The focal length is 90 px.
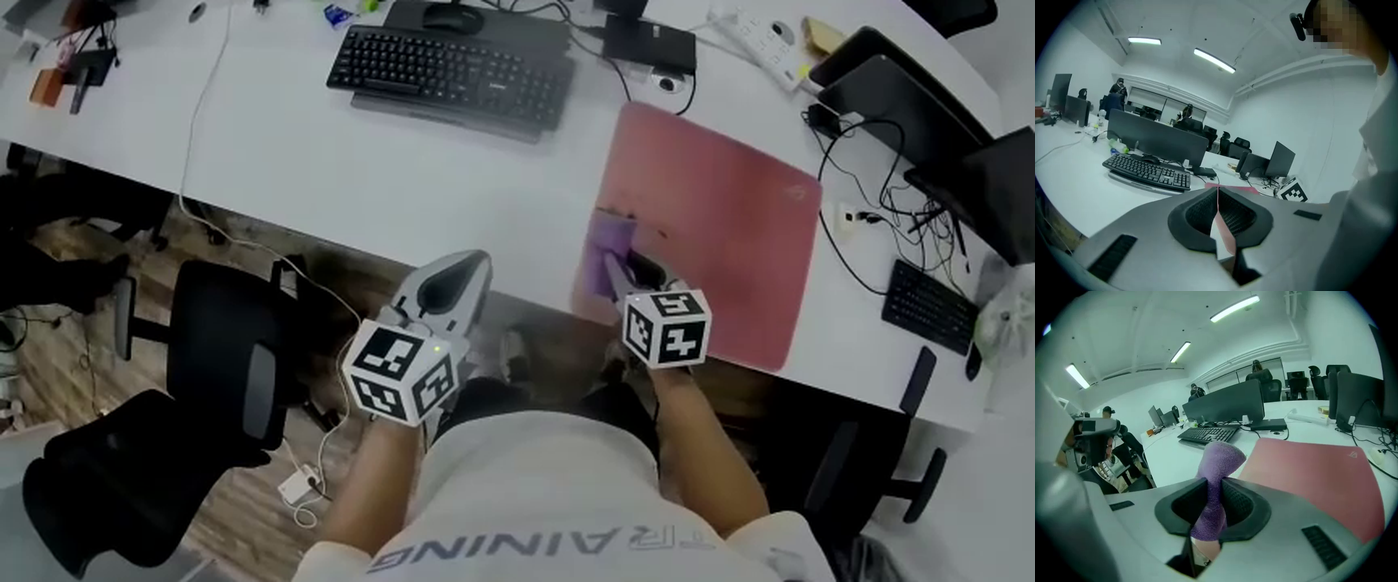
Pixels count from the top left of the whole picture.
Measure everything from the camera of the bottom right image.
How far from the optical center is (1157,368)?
120.37 inches

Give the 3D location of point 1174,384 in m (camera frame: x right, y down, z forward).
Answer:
(-2.074, -2.547, 3.748)

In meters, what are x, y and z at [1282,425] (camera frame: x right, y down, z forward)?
(0.319, -0.042, 0.344)

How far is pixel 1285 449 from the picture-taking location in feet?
0.808

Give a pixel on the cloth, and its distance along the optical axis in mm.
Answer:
(1218, 467), 102 mm

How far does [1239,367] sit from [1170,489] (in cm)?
403.4

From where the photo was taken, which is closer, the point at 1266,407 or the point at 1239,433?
the point at 1239,433

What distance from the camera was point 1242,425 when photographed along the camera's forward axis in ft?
1.675

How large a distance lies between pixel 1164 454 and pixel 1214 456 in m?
0.520

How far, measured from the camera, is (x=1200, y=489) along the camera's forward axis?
8.3cm

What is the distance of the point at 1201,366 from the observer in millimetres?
3346

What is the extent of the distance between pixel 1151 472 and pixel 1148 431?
163.0 centimetres

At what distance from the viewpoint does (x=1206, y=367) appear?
329.3 cm

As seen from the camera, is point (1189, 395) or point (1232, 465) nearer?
point (1232, 465)

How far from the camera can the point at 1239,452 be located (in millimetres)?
111

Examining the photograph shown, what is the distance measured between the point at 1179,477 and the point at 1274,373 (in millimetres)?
3769

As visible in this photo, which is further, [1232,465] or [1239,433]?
[1239,433]

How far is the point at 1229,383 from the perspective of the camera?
3.552 metres
